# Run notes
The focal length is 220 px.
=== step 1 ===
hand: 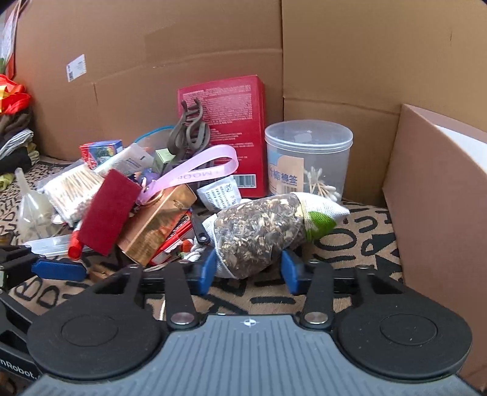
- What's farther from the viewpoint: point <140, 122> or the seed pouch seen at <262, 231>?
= point <140, 122>
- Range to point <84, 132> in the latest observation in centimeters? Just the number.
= 37.9
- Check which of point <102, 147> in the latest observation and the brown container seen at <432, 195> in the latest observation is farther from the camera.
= point <102, 147> in the latest observation
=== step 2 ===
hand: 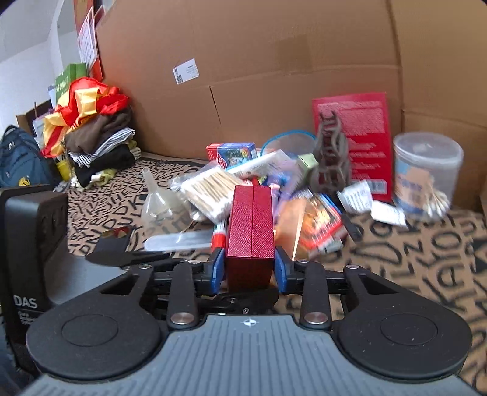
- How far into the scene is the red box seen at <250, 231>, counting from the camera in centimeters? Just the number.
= 13.3
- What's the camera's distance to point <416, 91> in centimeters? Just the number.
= 21.2
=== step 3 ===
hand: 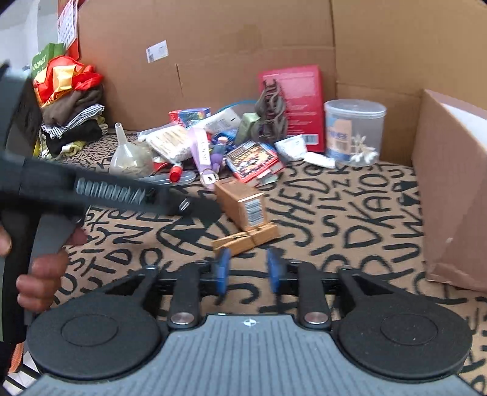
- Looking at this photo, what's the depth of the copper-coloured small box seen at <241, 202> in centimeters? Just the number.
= 19.4
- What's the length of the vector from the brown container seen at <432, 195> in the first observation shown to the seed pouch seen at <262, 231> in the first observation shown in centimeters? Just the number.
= 13.3
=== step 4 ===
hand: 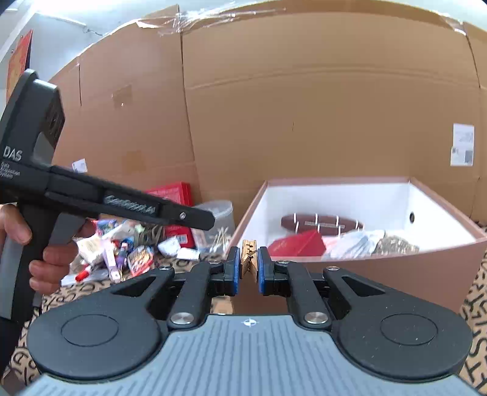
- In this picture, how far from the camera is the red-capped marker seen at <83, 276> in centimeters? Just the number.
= 31.9
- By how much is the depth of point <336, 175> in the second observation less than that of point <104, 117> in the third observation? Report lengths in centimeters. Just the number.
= 41.5
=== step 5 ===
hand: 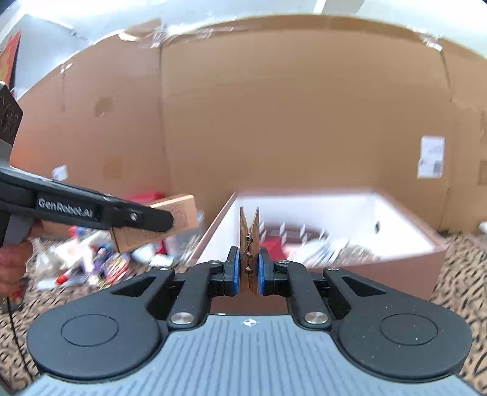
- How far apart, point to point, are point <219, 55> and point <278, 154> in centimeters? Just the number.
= 23.8
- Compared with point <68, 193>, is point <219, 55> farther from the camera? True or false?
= true
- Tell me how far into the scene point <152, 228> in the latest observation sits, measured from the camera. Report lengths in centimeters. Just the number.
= 14.1
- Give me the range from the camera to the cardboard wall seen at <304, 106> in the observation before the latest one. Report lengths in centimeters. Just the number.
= 38.3
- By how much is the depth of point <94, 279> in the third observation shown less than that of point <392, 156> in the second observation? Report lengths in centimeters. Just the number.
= 6.3
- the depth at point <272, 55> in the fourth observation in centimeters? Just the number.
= 36.3
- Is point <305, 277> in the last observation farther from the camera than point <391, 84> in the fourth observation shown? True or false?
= false
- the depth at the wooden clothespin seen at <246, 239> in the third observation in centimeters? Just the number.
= 19.5
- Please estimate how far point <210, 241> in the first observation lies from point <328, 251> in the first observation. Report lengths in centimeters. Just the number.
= 10.8
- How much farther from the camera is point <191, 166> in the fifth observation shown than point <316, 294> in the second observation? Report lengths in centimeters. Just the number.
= 40.1
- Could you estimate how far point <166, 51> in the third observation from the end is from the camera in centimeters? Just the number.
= 41.9
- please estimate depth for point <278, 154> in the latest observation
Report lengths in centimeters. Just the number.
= 43.8
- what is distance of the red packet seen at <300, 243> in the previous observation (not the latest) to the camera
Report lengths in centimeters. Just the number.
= 28.6
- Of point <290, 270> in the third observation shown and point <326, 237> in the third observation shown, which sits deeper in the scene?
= point <326, 237> in the third observation shown
